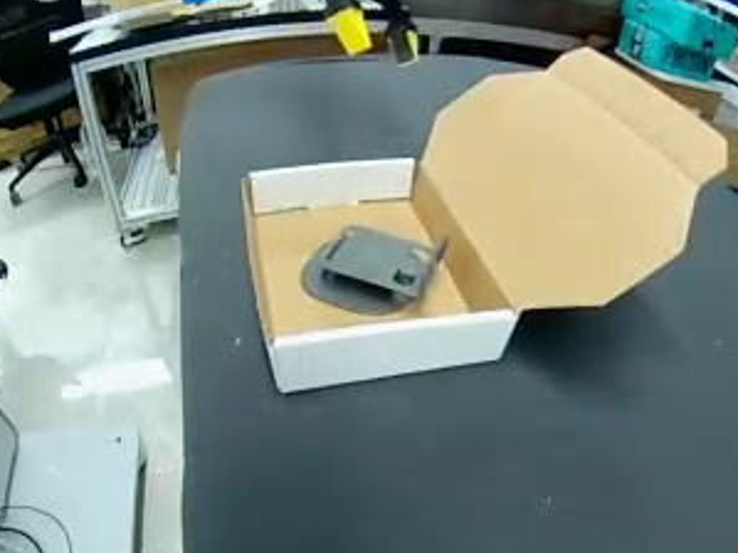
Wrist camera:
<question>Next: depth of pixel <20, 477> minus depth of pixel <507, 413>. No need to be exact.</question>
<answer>591 mm.</answer>
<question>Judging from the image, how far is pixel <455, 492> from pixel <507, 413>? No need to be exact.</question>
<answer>65 mm.</answer>
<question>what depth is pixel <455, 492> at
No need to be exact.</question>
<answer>254 mm.</answer>
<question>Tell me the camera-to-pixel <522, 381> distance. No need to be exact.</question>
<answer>316 mm.</answer>
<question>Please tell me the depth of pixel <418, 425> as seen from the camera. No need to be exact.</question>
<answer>286 mm.</answer>
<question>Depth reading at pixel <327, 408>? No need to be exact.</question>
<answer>293 mm.</answer>
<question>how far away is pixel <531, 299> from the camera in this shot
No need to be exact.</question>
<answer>303 mm.</answer>
